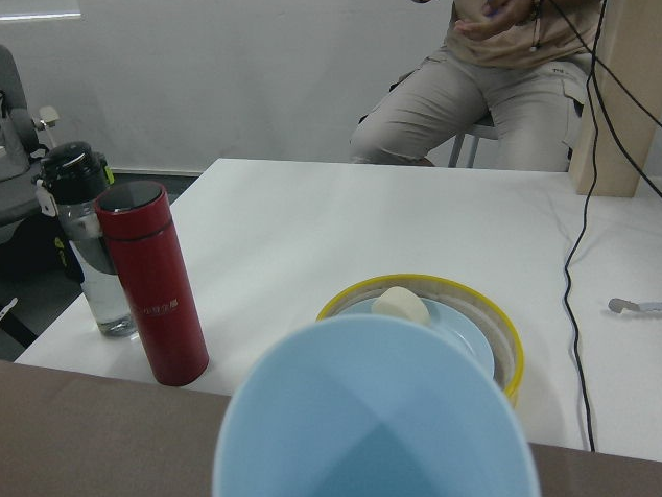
1. What is the depth value of the red bottle located at column 154, row 278?
About 45.8 cm
2. Is the distance from the camera to the person located at column 497, row 81 smaller than the distance from the camera to point column 544, row 425? Return a boolean.
False
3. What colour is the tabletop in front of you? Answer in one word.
White
4. farther from camera: the yellow-rimmed bowl located at column 500, row 336 or point column 291, row 241?
Point column 291, row 241
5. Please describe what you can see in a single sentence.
A large light blue rounded object is close to the camera, with a yellow-rimmed bowl, two bottles and some cables on a table behind it, and a person seated on the far side.
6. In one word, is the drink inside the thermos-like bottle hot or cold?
Unknown
7. what is distance between the red bottle located at column 154, row 278 and the person located at column 497, row 81
About 101.1 cm
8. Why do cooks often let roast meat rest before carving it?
Resting helps the meat hold on to more of its juices when it is cut.
